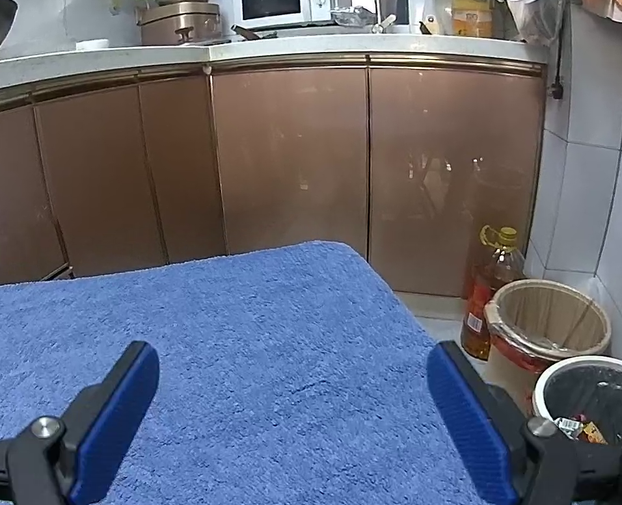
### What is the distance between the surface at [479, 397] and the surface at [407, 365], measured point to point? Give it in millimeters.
284 millimeters.

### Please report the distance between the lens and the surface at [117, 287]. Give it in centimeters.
48.7 centimeters.

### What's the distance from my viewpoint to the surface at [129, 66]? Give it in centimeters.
70.4 centimeters.

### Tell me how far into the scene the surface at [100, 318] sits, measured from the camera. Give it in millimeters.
425 millimeters.

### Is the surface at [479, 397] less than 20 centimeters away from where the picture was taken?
Yes.

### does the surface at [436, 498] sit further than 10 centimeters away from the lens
Yes.

